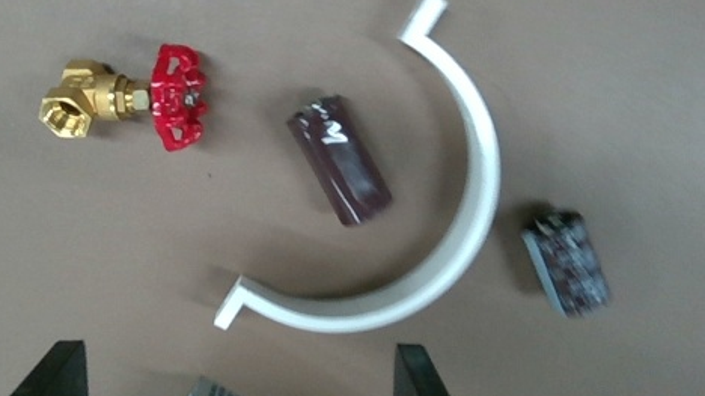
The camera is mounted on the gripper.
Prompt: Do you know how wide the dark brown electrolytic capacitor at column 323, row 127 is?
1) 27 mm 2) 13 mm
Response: 1

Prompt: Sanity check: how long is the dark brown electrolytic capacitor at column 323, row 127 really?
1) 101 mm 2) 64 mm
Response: 2

